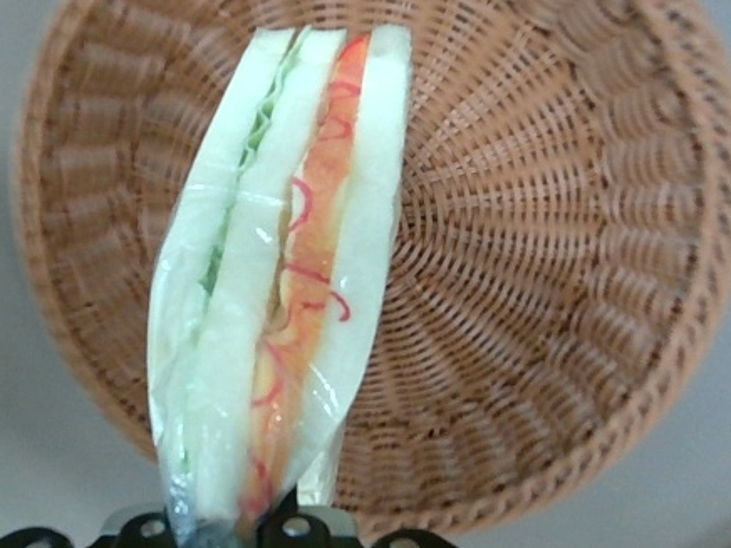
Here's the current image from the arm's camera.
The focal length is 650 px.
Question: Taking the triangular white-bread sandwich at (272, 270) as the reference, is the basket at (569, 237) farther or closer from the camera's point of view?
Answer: Farther.

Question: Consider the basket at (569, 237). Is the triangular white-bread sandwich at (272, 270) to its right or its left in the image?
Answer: Left.

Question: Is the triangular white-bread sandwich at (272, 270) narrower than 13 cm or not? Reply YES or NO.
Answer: YES.

